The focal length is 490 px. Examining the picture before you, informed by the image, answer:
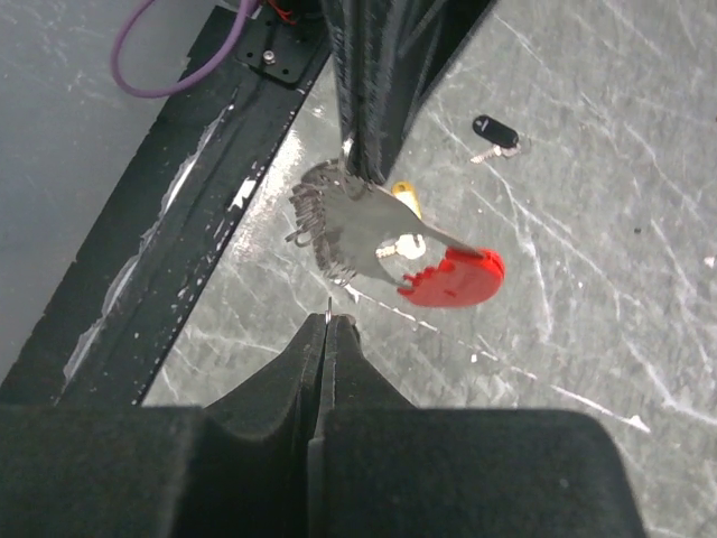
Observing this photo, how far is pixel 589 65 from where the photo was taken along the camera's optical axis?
1.692ft

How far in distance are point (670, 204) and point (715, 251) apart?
0.063m

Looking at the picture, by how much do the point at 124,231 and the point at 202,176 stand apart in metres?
0.089

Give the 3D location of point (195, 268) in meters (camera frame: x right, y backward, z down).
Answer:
(-0.154, -0.452, -0.001)

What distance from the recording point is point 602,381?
0.461 meters

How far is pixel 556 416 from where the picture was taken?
3.4 cm

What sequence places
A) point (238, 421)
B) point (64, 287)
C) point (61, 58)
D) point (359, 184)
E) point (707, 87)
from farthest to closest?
point (707, 87) → point (61, 58) → point (64, 287) → point (359, 184) → point (238, 421)

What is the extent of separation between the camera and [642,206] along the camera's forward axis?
49.3 cm

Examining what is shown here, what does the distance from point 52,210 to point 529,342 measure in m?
0.469

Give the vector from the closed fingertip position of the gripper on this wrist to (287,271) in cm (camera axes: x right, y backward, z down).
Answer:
(-5.8, -31.0, -1.5)

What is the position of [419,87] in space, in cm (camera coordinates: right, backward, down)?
(1.9, -15.6, -5.8)

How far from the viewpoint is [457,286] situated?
0.622 feet

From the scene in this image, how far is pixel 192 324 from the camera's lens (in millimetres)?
445

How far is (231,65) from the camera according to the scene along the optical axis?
0.486 metres

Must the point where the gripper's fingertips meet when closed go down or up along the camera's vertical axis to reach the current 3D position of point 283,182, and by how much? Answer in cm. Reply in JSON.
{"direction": "up", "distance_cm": 10.3}

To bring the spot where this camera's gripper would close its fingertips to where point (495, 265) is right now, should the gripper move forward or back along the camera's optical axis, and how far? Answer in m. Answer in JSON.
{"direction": "forward", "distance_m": 0.028}

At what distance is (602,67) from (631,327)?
0.273m

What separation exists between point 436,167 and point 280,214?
0.161 m

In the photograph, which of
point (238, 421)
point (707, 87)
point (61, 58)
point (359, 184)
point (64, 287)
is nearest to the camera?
point (238, 421)

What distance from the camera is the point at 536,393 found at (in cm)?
45.5

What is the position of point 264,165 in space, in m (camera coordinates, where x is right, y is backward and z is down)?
(-0.092, -0.474, -0.102)

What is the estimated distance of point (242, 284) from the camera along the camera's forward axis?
454 millimetres

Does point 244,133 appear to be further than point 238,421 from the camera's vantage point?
Yes

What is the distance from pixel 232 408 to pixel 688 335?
522mm

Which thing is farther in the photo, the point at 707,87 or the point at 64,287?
the point at 707,87

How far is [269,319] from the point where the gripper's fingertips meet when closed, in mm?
311

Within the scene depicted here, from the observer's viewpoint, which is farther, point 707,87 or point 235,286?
point 707,87
